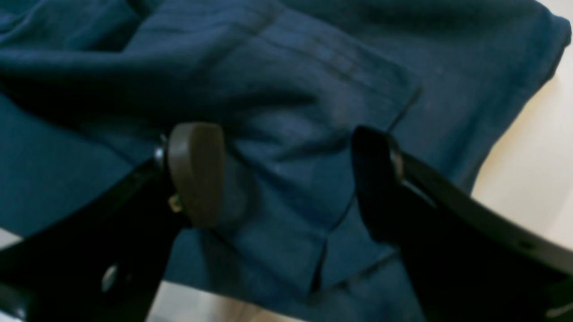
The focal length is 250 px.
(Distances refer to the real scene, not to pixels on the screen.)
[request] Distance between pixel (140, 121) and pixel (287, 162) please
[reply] Somewhere around 6.4 centimetres.
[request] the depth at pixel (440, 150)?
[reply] Approximately 11.0 centimetres.
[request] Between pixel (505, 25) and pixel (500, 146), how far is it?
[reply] 6.4 centimetres
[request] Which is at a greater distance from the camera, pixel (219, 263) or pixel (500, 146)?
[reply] Pixel (500, 146) is more distant.
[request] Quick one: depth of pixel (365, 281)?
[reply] The depth is 10.6 centimetres.
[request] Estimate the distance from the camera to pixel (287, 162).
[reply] About 10.2 centimetres from the camera.
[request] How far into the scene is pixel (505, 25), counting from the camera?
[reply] That's 11.3 centimetres.
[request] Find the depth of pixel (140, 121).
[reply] The camera is 10.3 centimetres from pixel (140, 121).
